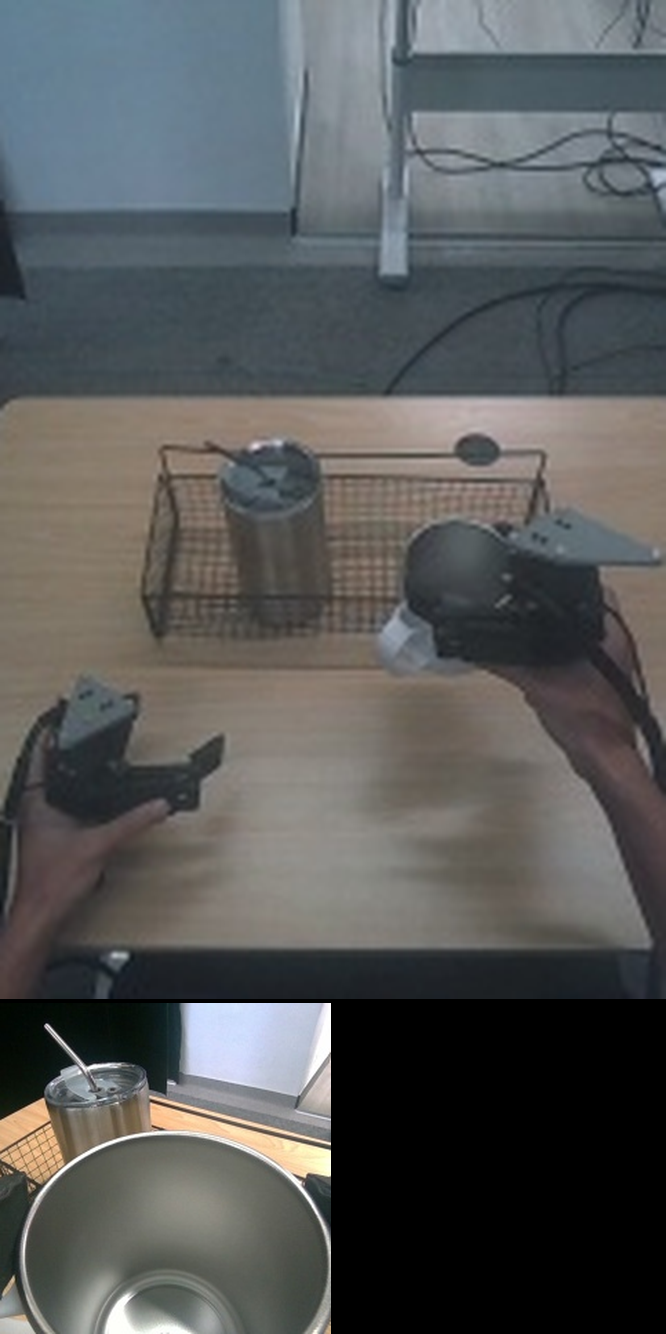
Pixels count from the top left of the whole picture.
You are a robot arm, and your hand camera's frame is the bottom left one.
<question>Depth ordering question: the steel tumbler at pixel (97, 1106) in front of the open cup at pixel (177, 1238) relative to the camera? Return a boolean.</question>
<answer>False</answer>
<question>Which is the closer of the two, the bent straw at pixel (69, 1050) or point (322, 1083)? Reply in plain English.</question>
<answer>The bent straw at pixel (69, 1050), it seems.</answer>
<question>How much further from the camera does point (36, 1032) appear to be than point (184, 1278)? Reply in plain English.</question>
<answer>Roughly 104.2 centimeters farther from the camera.</answer>
